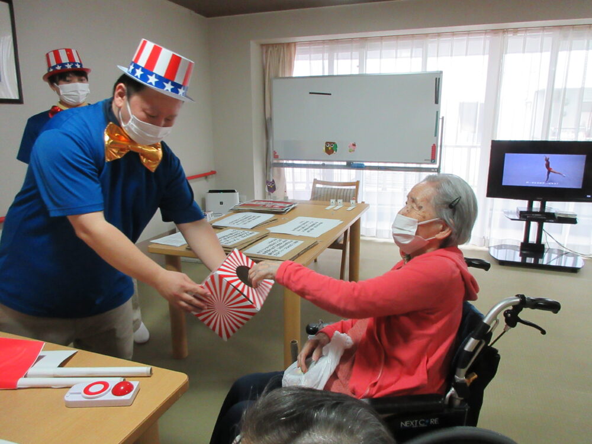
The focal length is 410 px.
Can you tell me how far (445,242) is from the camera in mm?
1240

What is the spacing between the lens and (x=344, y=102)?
4.33m

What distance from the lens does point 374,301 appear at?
3.56ft

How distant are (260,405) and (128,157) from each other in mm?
905

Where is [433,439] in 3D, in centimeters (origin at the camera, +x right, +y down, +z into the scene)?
(34, 53, 101)

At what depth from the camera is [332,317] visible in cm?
286

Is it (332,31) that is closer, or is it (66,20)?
(66,20)

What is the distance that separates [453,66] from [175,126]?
286 cm

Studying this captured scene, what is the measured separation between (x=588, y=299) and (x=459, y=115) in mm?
2089

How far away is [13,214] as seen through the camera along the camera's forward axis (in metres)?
1.17

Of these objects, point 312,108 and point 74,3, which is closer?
point 74,3

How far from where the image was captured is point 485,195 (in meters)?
4.36

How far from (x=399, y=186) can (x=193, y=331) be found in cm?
287

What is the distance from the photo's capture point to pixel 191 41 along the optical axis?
14.3 feet

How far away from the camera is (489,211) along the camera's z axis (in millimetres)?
4379

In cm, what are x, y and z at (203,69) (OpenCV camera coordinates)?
(-103, -169, 457)

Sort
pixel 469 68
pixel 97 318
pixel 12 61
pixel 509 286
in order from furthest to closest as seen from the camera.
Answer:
pixel 469 68 → pixel 509 286 → pixel 12 61 → pixel 97 318

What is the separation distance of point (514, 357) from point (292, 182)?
3146 mm

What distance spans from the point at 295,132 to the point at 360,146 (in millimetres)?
735

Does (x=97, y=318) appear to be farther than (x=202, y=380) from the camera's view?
No

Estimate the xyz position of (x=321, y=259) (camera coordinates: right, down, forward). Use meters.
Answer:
(0.25, 0.37, 4.12)

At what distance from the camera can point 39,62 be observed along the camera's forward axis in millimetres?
2717

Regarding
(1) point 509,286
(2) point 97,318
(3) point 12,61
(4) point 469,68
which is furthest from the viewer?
(4) point 469,68
